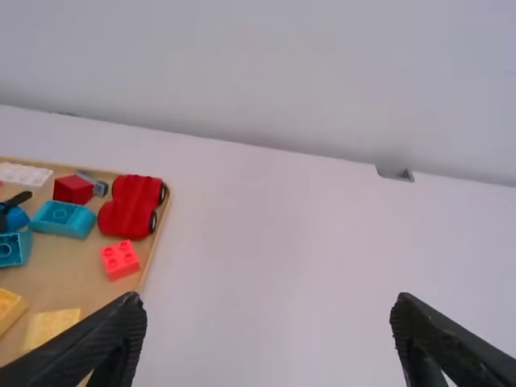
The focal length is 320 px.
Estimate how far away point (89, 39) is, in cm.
45.2
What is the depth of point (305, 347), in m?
0.32
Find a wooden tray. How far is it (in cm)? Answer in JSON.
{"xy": [73, 278], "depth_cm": 32.9}
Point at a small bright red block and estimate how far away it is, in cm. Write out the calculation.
Location: (122, 258)
Opposite edges: (114, 244), (126, 276)
Size in the image = sqrt((126 - 114)**2 + (276 - 244)**2) = 34 px
Real size ~ 3.7 cm
Distance from the camera = focal length * real size / size in the image = 320 * 3.7 / 34 = 34.8 cm
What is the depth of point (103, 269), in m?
0.34
